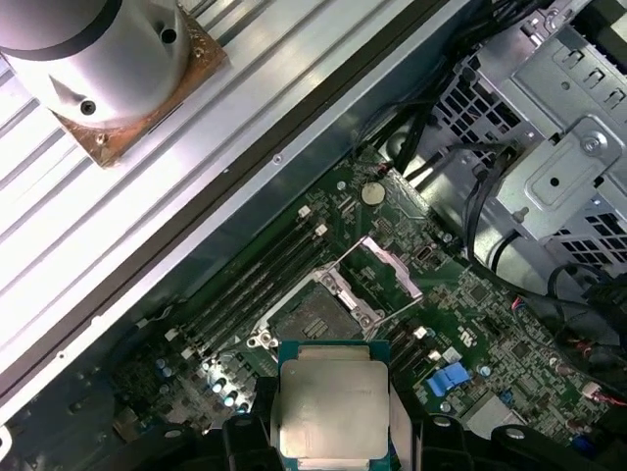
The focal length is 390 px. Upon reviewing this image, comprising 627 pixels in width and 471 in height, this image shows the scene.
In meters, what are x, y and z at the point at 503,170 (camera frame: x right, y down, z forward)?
(0.133, -0.048, 0.269)

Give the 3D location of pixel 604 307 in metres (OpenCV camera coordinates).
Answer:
(0.204, 0.047, 0.267)

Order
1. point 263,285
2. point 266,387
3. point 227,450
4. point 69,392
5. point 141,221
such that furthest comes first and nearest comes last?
point 141,221 → point 263,285 → point 69,392 → point 266,387 → point 227,450

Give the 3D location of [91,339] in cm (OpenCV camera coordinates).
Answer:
(-10.4, 4.7, 18.2)

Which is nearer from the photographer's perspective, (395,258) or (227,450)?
(227,450)

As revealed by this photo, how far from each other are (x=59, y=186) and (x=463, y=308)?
384mm

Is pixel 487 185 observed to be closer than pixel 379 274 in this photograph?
Yes

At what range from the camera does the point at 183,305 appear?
12.93 inches

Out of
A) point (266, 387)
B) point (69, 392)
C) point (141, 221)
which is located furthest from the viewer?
point (141, 221)

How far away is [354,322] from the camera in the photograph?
0.323 metres

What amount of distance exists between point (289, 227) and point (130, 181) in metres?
0.160

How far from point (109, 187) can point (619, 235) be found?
16.43 inches

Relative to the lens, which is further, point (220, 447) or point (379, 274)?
point (379, 274)

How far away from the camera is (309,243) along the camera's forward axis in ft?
1.081

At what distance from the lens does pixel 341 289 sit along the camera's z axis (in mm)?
323

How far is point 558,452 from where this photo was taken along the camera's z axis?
96mm

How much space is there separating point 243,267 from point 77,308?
0.517 feet

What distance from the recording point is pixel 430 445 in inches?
3.92

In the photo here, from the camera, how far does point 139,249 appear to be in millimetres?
183

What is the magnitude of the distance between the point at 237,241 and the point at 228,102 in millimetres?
148

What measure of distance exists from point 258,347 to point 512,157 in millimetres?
247

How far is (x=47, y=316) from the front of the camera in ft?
1.158

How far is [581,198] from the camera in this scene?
0.822 ft
